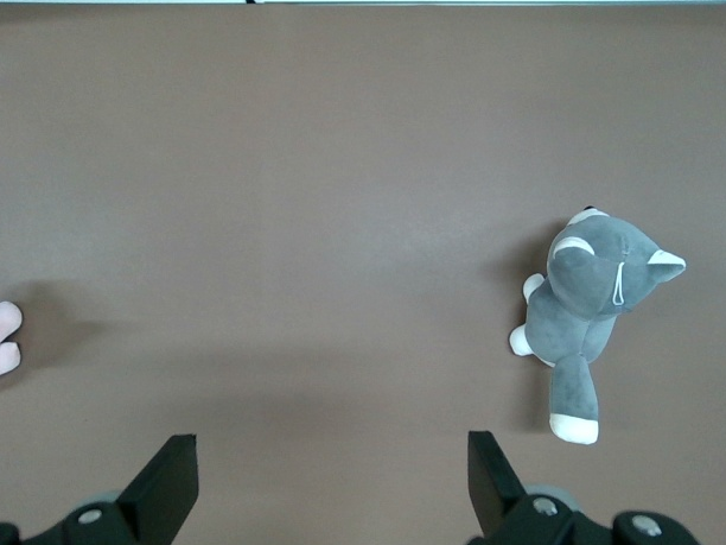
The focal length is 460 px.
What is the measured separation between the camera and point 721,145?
2.085 feet

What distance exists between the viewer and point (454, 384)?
0.63 metres

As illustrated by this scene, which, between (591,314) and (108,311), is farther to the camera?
(108,311)

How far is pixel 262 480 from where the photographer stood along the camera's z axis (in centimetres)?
62.8

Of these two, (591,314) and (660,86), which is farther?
(660,86)

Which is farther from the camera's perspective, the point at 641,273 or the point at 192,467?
the point at 641,273

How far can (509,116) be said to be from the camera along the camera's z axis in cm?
63.5

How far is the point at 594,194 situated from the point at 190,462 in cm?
64.1

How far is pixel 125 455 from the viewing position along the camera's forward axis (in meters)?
0.63

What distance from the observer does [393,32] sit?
0.64m

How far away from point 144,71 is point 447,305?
0.53 m

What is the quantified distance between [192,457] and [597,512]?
2.197 feet

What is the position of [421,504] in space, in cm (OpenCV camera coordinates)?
(8.1, 31.9, 62.9)

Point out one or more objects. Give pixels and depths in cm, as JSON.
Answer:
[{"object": "dog", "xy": [592, 312], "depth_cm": 51.0}]

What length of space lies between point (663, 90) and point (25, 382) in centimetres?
97.6

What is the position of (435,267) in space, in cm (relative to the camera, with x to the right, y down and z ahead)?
(10.1, -0.7, 63.3)

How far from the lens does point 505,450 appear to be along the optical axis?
24.78 inches

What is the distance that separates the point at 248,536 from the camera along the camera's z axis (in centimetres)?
62.7
